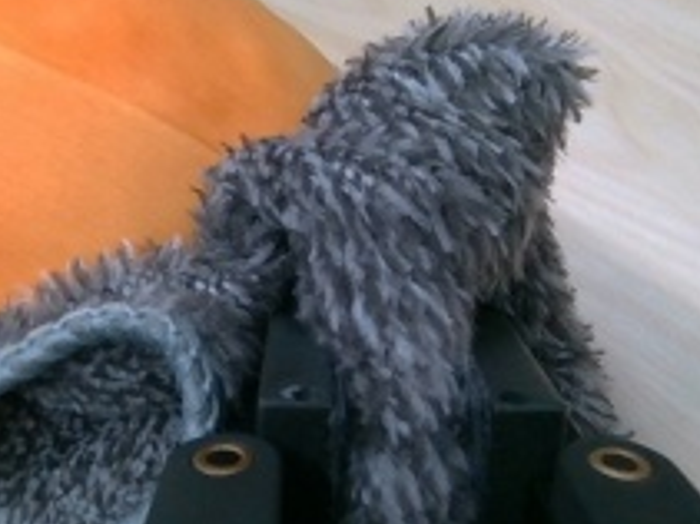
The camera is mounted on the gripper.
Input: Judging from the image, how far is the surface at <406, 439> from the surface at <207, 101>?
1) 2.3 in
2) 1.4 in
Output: 1) 2.3 in
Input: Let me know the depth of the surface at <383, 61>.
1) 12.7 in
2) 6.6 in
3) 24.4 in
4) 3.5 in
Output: 4) 3.5 in
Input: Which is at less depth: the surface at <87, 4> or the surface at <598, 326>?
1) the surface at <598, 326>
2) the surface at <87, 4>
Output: 2) the surface at <87, 4>
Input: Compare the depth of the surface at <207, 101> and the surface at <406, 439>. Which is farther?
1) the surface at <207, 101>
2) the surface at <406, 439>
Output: 1) the surface at <207, 101>
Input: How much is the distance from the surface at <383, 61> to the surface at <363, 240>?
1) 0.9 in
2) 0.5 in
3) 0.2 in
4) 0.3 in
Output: 1) 0.9 in
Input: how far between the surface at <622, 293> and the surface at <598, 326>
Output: 0.4 in
